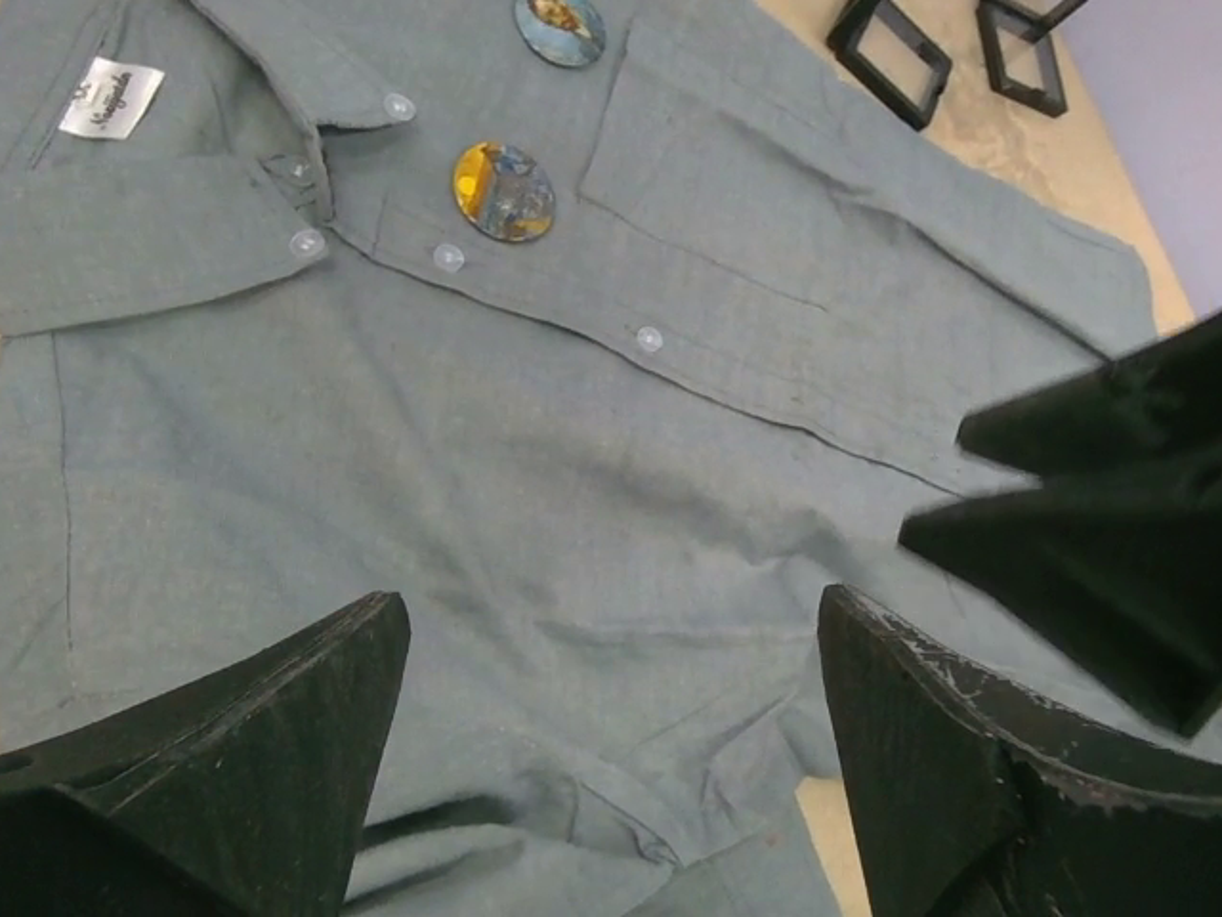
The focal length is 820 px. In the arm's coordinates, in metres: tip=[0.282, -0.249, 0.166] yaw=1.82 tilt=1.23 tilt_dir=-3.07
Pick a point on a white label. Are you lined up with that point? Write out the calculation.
White label: pixel (117, 90)
Going straight down, the gripper lands at: (422, 679)
Gap right in the picture ≈ -0.125 m
Gap up in the picture ≈ 0.189 m
Picture right, in the arm's axes = (cos(yaw), sin(yaw)) = (cos(1.82), sin(1.82)) = (-0.247, 0.969)
Picture up, in the arm's axes = (-sin(yaw), cos(yaw)) = (-0.969, -0.247)
Move = gap right · picture right + gap up · picture up = -0.125 · (-0.247, 0.969) + 0.189 · (-0.969, -0.247) = (-0.152, -0.168) m
New position = tip + move = (0.282, -0.249) + (-0.152, -0.168) = (0.130, -0.417) m
Length of the move = √((-0.152)² + (-0.168)²) = 0.227 m
Lined up (within 0.02 m)? 0.227 ≥ 0.02, so no
